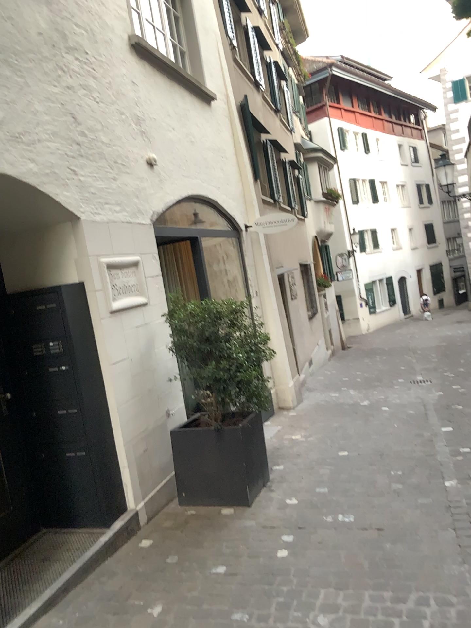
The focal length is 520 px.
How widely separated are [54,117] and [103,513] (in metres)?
2.70

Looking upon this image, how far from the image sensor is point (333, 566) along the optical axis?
292 centimetres

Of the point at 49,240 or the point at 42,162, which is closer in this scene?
the point at 42,162

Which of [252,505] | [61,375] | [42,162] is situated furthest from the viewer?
[252,505]

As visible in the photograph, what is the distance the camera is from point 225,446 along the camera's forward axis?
13.3 ft

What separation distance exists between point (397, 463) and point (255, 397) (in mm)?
1443

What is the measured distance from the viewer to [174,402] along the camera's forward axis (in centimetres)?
468

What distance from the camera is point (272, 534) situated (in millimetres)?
3412

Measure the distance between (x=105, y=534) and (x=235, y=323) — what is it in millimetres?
1761

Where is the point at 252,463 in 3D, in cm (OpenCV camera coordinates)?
(13, 121, 418)

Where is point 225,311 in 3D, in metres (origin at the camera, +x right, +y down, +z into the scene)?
(-0.08, 0.00, 4.08)

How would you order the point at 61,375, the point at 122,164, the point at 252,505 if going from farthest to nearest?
the point at 122,164
the point at 252,505
the point at 61,375

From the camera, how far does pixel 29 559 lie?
10.9ft

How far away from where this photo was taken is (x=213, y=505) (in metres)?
4.02

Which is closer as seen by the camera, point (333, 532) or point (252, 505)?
point (333, 532)

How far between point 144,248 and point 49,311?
121 cm

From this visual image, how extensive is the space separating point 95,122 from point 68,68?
406 millimetres

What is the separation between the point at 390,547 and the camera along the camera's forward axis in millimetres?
3062

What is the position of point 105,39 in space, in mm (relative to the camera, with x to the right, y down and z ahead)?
(-1078, -2246, 4301)

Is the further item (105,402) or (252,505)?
(252,505)

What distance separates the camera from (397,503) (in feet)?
12.1

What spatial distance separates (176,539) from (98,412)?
3.33 feet

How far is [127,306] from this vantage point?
4.13m
